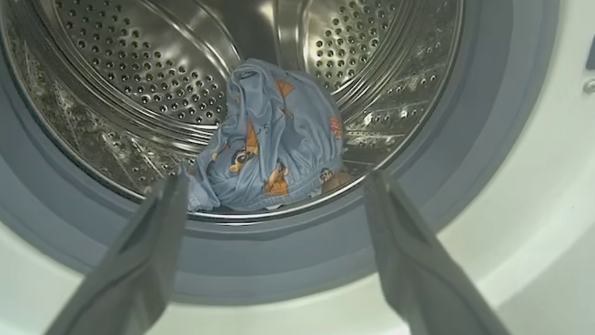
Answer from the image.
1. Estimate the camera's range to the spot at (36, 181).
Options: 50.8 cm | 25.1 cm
25.1 cm
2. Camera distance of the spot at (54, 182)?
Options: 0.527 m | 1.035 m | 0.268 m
0.268 m
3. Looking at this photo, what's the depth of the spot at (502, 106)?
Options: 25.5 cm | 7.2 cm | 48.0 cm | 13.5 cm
25.5 cm
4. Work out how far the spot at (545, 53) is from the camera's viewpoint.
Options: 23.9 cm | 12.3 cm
23.9 cm
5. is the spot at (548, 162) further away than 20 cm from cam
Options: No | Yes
Yes
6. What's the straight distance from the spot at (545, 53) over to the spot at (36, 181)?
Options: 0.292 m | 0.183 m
0.292 m
